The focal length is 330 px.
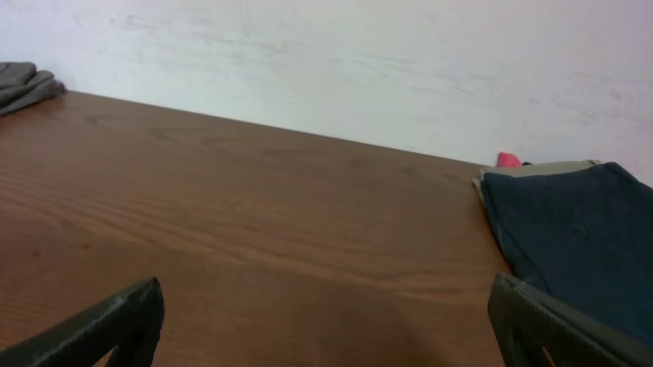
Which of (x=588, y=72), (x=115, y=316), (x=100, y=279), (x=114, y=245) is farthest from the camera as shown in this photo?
(x=588, y=72)

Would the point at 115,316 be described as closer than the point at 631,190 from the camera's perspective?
Yes

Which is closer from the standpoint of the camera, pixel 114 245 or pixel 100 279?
pixel 100 279

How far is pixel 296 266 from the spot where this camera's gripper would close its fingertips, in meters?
0.243

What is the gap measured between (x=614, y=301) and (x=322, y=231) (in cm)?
29.5

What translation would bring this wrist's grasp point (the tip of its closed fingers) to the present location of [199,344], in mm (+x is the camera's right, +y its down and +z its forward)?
(-94, 89, 156)

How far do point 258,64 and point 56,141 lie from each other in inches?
12.61

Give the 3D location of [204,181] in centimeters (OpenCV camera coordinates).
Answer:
(-15.7, 0.0, 43.6)

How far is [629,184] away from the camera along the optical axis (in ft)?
1.489

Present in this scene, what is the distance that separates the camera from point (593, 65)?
1.630ft

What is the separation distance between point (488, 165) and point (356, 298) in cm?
41.5

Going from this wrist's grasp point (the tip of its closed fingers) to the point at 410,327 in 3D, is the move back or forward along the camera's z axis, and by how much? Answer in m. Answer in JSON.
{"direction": "forward", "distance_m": 0.194}

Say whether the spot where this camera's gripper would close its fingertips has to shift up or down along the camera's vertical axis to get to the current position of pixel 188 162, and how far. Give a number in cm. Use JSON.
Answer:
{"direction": "up", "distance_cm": 6.3}

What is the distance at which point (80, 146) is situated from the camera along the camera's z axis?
46.8 centimetres

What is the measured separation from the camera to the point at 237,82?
0.581 m

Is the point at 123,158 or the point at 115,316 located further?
the point at 123,158

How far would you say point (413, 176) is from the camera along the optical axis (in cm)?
52.6

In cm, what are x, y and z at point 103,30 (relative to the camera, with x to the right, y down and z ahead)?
(-38.1, -26.3, 56.7)

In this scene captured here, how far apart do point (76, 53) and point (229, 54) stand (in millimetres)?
292

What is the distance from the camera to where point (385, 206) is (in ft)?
1.457

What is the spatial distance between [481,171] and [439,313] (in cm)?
29.9

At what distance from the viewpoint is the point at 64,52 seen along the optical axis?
1.957ft

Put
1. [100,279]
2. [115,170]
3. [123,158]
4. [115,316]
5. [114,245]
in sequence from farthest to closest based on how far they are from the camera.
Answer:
1. [123,158]
2. [115,170]
3. [114,245]
4. [100,279]
5. [115,316]

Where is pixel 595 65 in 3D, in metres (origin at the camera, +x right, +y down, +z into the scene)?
(0.412, -0.177, 0.497)

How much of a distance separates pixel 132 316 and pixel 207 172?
15.38 inches

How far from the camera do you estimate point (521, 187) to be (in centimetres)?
45.2

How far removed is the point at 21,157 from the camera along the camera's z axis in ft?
1.401
